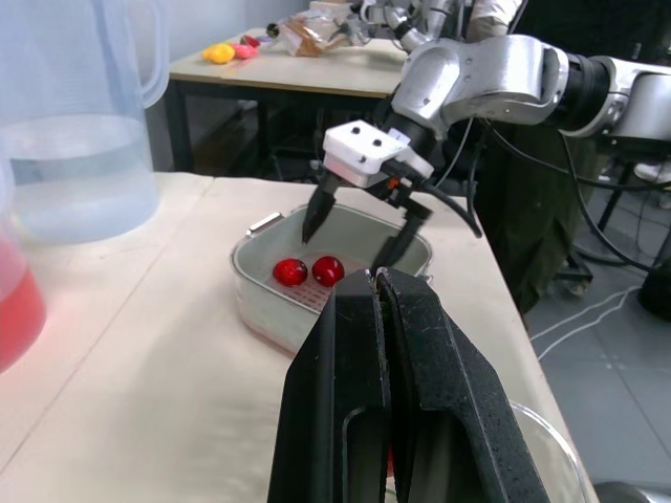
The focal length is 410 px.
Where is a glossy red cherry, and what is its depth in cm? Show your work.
Location: (327, 269)
Edges: (318, 281), (338, 261)
Size in pixels = √((338 − 318)² + (281 − 261)²) = 28 px
Real size ≈ 2.7 cm
Depth = focal length × real size / size in pixels = 410 × 2.7 / 28 = 39.5 cm
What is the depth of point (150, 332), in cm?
36.9
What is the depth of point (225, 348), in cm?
35.7
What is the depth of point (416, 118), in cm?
30.1
